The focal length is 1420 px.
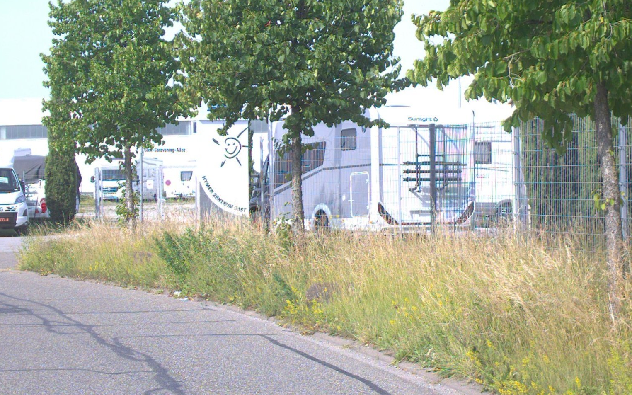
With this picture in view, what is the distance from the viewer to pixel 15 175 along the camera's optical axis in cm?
4254

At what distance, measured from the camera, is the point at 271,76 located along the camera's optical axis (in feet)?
56.7

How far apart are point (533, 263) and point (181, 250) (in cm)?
880

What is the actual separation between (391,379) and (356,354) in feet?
4.87

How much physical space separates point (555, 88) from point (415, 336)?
2.37 m

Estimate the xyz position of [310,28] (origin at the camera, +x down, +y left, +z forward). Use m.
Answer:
(-2.02, 0.07, 17.13)

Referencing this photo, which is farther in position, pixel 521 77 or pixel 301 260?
pixel 301 260

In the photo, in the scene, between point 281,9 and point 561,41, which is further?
point 281,9

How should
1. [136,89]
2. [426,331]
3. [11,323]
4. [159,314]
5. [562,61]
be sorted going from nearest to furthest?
[562,61]
[426,331]
[11,323]
[159,314]
[136,89]

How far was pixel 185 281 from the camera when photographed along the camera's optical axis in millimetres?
19082

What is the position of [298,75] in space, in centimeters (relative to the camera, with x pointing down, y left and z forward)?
(-144, 21, 1683)

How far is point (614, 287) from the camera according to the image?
31.7 feet

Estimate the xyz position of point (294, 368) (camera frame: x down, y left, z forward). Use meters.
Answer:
(1.31, 0.16, 10.95)

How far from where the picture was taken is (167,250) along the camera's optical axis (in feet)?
68.4

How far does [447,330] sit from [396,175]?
16.3 m

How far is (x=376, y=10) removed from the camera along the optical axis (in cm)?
1723

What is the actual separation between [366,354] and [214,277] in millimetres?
6035

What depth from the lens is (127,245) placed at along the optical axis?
72.7ft

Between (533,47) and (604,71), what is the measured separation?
61cm

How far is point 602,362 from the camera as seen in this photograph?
343 inches

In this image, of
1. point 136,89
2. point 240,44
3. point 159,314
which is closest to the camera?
point 159,314

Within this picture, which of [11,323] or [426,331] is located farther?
[11,323]

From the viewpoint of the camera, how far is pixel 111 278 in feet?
71.6
